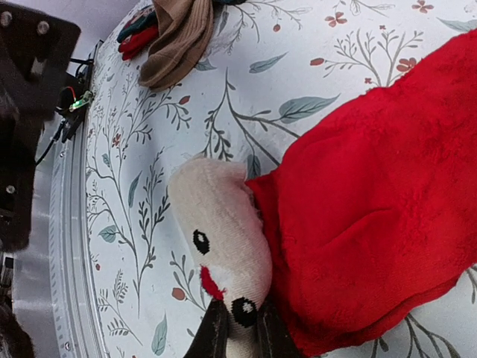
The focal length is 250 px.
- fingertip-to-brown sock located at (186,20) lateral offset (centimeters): left: 5.0
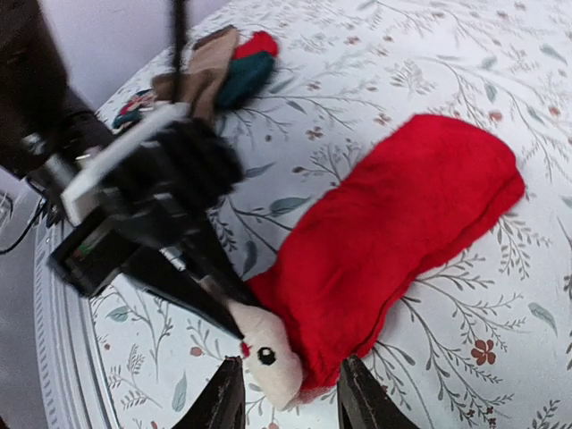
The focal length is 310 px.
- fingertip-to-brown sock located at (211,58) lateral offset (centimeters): left: 10.0
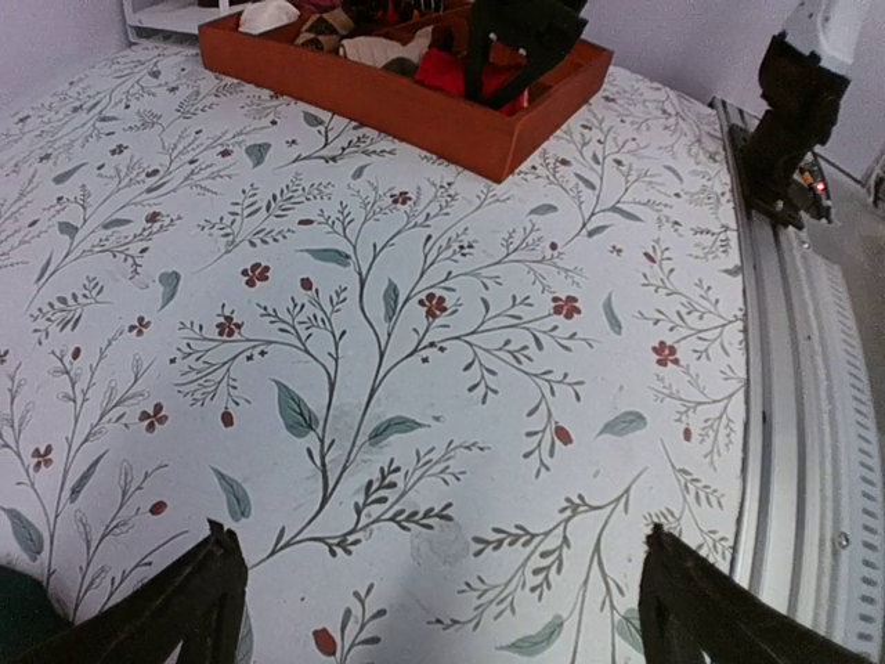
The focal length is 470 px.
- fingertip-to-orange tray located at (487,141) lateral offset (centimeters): right: 3.1
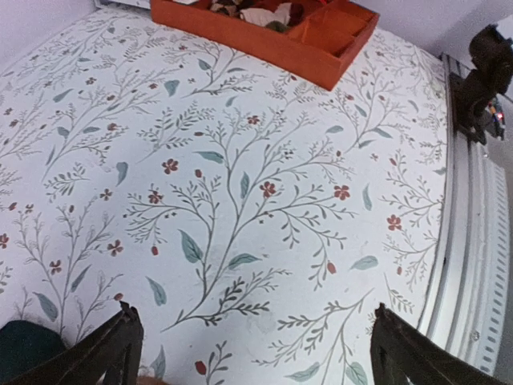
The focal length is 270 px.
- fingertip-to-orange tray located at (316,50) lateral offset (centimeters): right: 7.6
